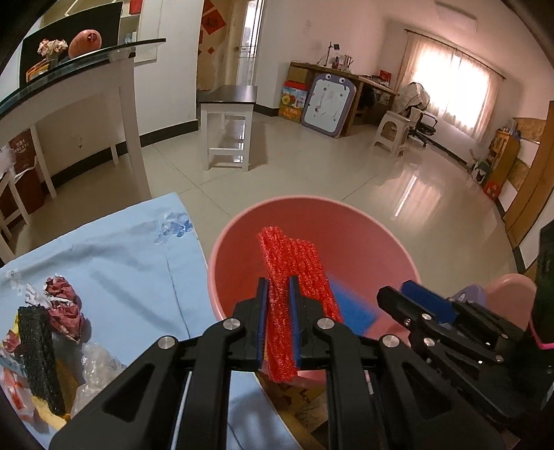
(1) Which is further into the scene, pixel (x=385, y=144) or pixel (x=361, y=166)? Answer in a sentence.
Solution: Of pixel (x=385, y=144) and pixel (x=361, y=166), the one with the larger depth is pixel (x=385, y=144).
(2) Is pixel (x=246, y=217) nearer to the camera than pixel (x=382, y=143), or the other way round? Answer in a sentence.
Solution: Between pixel (x=246, y=217) and pixel (x=382, y=143), the nearer to the camera turns out to be pixel (x=246, y=217).
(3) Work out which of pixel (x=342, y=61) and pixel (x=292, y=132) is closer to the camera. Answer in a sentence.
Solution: Of pixel (x=342, y=61) and pixel (x=292, y=132), nearest the camera position is pixel (x=292, y=132).
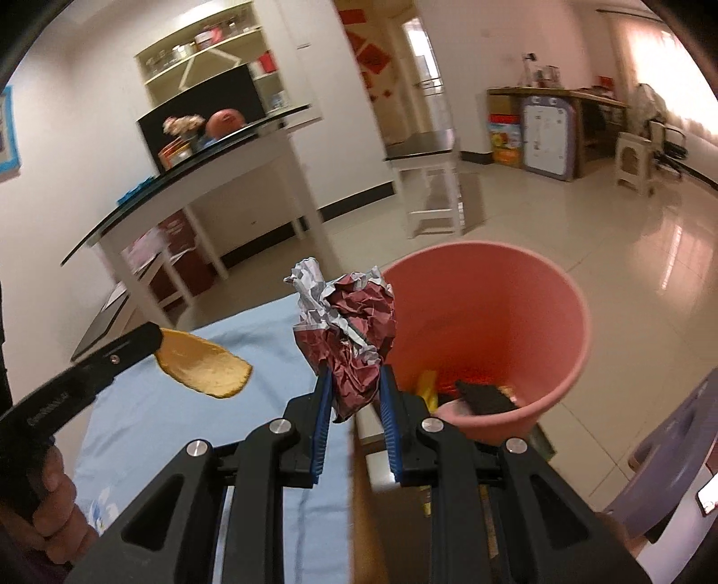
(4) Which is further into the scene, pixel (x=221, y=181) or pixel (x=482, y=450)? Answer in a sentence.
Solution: Of pixel (x=221, y=181) and pixel (x=482, y=450), the one with the larger depth is pixel (x=221, y=181).
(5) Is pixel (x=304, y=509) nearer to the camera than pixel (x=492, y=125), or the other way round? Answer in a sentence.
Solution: Between pixel (x=304, y=509) and pixel (x=492, y=125), the nearer to the camera turns out to be pixel (x=304, y=509).
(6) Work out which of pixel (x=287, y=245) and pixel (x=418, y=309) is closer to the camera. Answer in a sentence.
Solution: Of pixel (x=287, y=245) and pixel (x=418, y=309), nearest the camera position is pixel (x=418, y=309).
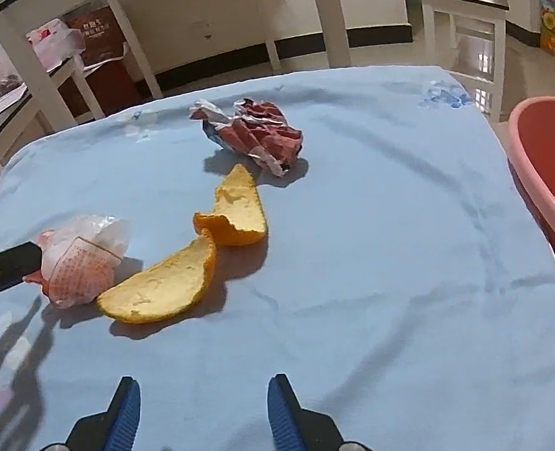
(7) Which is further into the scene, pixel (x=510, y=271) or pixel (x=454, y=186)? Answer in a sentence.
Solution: Of pixel (x=510, y=271) and pixel (x=454, y=186), the one with the larger depth is pixel (x=454, y=186).
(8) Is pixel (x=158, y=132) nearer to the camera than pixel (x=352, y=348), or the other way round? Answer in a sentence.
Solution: Between pixel (x=158, y=132) and pixel (x=352, y=348), the nearer to the camera turns out to be pixel (x=352, y=348).
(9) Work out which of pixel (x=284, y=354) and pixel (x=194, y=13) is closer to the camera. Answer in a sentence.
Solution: Of pixel (x=284, y=354) and pixel (x=194, y=13), nearest the camera position is pixel (x=284, y=354).
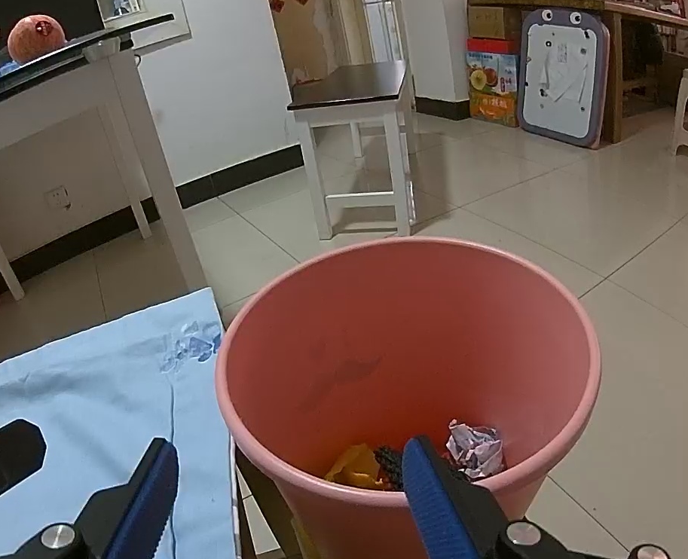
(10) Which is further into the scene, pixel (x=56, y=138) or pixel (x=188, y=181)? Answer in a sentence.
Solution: Of pixel (x=56, y=138) and pixel (x=188, y=181), the one with the larger depth is pixel (x=188, y=181).
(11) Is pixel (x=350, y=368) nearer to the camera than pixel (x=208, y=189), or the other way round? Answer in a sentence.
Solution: Between pixel (x=350, y=368) and pixel (x=208, y=189), the nearer to the camera turns out to be pixel (x=350, y=368).
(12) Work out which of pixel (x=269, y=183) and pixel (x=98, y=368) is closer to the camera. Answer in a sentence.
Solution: Of pixel (x=269, y=183) and pixel (x=98, y=368), nearest the camera position is pixel (x=98, y=368).
